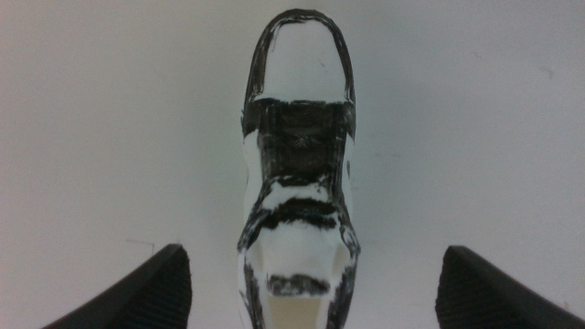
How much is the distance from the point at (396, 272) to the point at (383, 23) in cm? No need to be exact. roughly 13 cm
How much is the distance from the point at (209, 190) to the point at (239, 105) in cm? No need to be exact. roughly 5 cm
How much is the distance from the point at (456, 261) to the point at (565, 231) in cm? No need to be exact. roughly 15 cm
